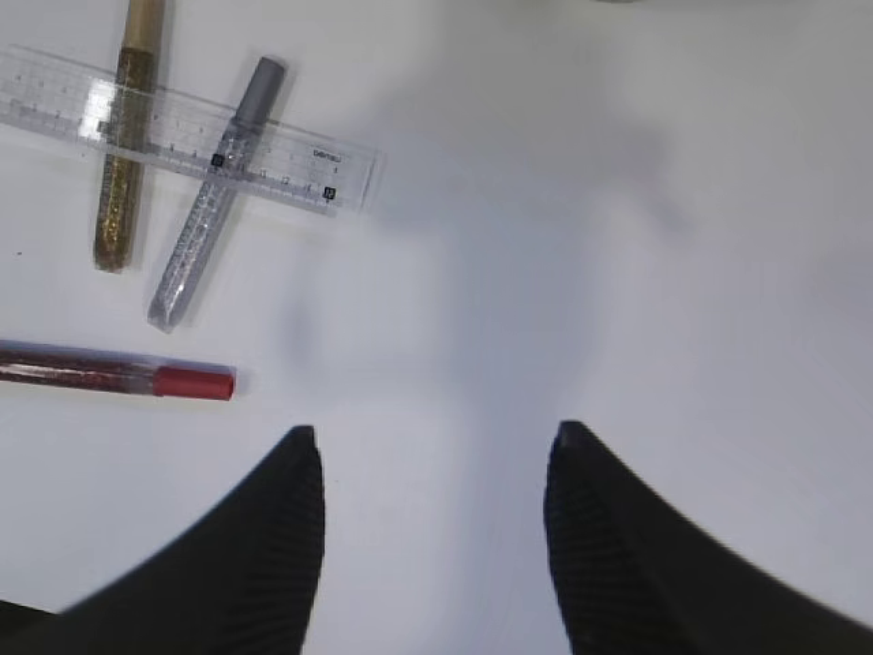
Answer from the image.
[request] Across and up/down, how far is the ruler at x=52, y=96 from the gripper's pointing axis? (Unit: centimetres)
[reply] 16.6 centimetres to the left; 3.2 centimetres up.
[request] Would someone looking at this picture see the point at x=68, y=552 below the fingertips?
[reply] Yes.
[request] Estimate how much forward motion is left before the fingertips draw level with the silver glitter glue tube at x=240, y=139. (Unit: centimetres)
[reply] 20.8 centimetres.
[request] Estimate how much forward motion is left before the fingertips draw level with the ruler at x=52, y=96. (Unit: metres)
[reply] 0.218 metres.
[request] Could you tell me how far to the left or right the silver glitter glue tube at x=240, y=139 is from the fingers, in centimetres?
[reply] 8.3 centimetres to the left.
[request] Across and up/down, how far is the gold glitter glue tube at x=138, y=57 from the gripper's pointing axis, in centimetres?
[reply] 12.5 centimetres to the left; 4.8 centimetres up.
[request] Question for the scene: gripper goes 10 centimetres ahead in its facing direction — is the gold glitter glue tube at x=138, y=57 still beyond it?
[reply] Yes.
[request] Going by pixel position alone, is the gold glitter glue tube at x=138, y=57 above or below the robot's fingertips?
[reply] Above.
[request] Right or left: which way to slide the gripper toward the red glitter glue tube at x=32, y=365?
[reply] Left.
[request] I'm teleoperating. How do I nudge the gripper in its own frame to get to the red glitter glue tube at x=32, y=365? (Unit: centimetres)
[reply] 17.7 centimetres to the left; 7.8 centimetres down; 16.9 centimetres forward.
